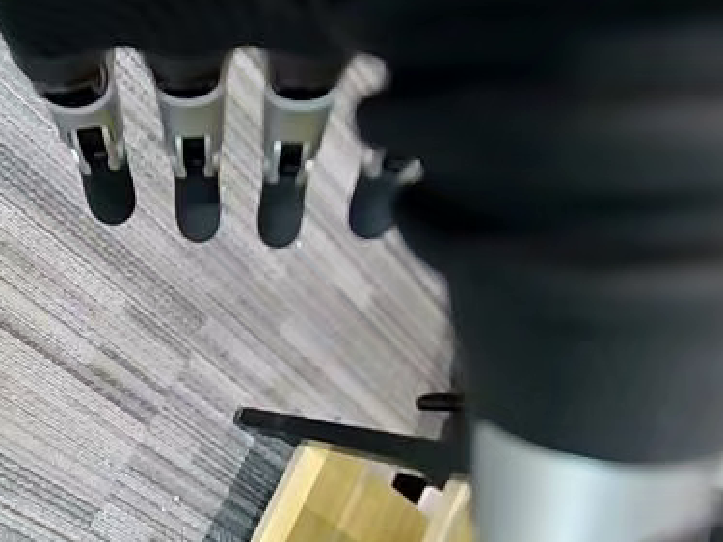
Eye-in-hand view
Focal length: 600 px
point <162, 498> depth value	59.4 centimeters.
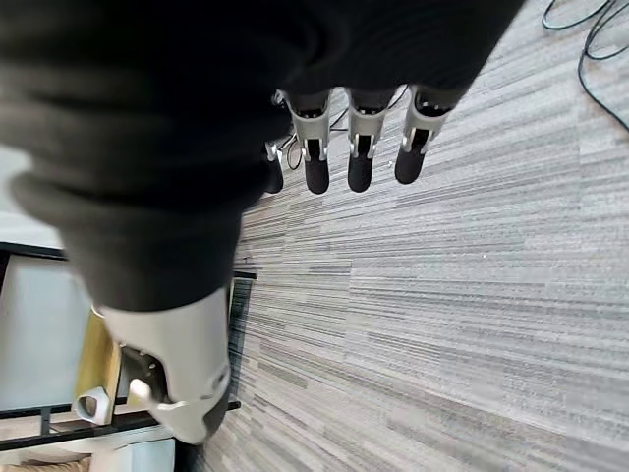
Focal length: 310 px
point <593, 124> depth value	53.3 centimeters.
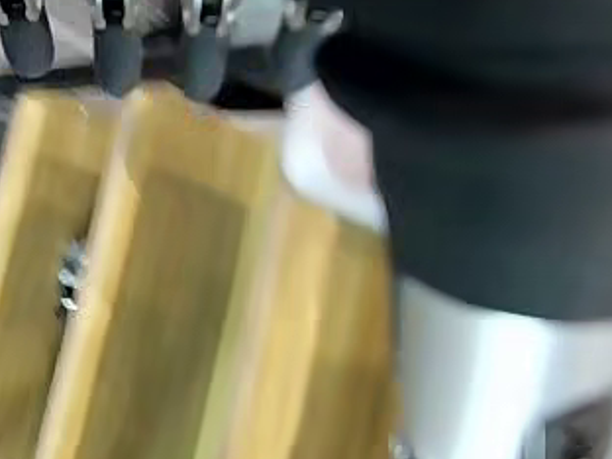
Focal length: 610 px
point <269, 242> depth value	46.0 centimeters.
